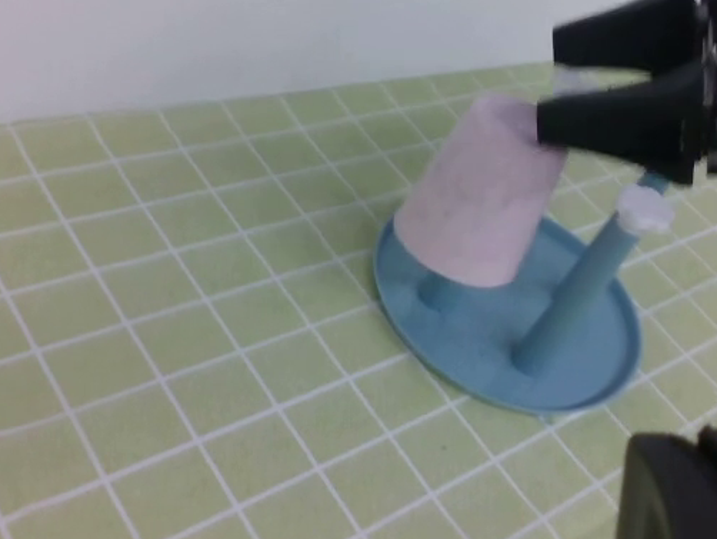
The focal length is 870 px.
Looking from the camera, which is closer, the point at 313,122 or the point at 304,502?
the point at 304,502

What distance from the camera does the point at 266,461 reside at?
0.436 metres

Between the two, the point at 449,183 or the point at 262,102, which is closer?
the point at 449,183

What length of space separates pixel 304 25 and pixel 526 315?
10.04 inches

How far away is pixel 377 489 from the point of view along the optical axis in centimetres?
44.5

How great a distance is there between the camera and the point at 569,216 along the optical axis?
66.8 centimetres

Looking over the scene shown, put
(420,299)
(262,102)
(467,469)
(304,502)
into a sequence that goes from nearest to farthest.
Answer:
(304,502) < (467,469) < (420,299) < (262,102)

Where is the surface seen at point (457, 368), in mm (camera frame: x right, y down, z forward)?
(59, 59, 517)

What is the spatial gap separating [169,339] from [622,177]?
43.3 centimetres

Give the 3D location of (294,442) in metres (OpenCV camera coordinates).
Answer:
(-0.033, 0.090, 0.449)

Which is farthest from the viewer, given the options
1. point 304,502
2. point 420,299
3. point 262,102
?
point 262,102

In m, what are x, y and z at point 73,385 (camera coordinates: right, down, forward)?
(-0.141, 0.058, 0.434)

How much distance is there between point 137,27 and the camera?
539 millimetres

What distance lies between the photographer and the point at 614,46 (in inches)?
16.80

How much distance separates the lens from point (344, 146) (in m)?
0.636

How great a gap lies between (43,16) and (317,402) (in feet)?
0.877

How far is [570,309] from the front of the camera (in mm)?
496

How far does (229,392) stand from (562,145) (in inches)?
8.30

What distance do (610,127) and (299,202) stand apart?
24.1cm

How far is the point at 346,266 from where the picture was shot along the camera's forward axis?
0.550m

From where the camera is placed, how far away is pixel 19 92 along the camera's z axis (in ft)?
1.725

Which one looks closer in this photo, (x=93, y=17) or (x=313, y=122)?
(x=93, y=17)

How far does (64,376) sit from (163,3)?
24.0 centimetres
